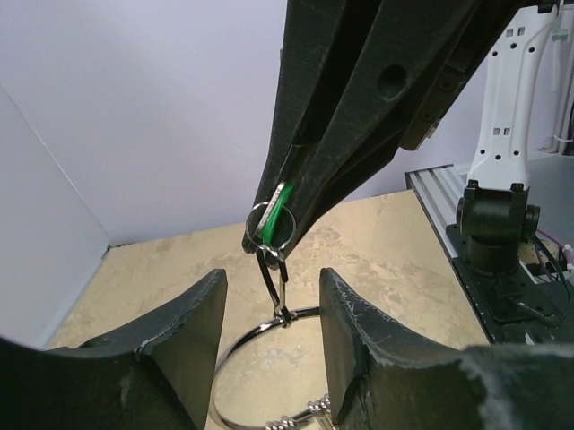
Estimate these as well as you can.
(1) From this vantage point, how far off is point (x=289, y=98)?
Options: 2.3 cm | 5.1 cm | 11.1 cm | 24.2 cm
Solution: 11.1 cm
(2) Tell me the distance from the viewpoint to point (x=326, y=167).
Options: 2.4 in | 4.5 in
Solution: 4.5 in
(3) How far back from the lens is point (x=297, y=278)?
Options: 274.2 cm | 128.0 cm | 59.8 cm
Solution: 59.8 cm
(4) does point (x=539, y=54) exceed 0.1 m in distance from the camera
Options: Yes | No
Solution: Yes
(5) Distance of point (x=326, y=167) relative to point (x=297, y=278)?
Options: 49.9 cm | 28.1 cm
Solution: 49.9 cm
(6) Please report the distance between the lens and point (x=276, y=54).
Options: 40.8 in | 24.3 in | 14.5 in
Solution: 24.3 in
